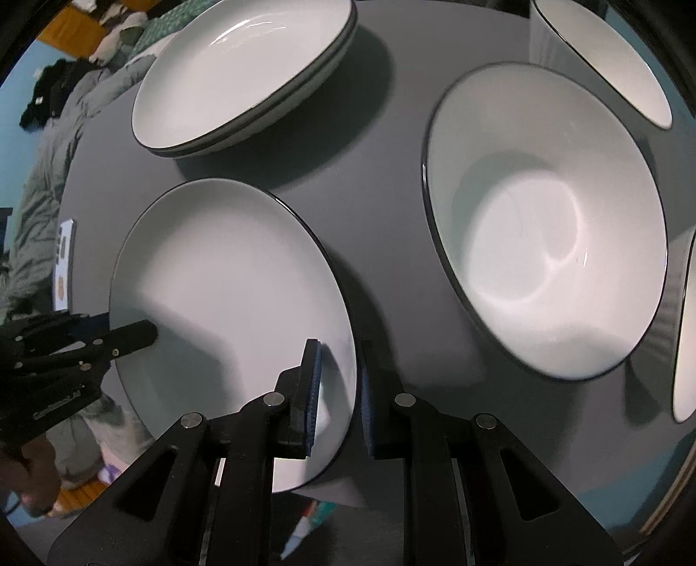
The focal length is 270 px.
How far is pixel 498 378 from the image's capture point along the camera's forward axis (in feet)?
0.394

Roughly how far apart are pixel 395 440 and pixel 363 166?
13.1 centimetres

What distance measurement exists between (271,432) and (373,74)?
19.8 centimetres

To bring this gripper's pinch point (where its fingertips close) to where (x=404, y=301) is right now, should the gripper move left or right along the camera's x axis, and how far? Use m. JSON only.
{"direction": "right", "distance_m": 0.033}

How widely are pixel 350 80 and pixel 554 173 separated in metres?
0.142

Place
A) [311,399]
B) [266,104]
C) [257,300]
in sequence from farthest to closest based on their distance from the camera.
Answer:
[257,300], [266,104], [311,399]

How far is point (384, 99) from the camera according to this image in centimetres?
13.6

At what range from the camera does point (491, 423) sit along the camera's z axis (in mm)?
62

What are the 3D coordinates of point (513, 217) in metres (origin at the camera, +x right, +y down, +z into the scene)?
(0.095, -0.035, 0.119)

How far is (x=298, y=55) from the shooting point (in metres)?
0.135

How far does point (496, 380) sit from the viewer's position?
12.0 cm

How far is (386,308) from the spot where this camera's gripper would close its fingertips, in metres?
0.034

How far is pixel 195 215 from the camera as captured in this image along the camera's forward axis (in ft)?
0.428

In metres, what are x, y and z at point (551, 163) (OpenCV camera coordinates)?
(0.128, -0.071, 0.110)

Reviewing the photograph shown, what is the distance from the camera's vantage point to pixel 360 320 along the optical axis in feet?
0.454

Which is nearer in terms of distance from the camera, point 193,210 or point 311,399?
point 311,399

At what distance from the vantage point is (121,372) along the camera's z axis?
13.3cm

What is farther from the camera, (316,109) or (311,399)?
(316,109)

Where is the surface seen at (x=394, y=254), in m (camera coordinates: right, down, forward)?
(0.029, -0.014, 0.135)

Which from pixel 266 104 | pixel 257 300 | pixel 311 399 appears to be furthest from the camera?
pixel 257 300

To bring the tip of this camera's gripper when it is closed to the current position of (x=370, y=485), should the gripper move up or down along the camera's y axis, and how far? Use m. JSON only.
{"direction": "down", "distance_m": 0.092}

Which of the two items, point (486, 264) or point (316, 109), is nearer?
point (486, 264)

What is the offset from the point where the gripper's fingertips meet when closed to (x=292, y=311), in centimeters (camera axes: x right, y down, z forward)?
(-2.4, -2.2, 0.7)

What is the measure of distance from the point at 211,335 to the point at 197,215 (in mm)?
72

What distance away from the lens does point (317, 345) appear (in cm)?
11.4

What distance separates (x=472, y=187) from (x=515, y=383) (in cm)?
10.9

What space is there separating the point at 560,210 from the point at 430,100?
101 millimetres
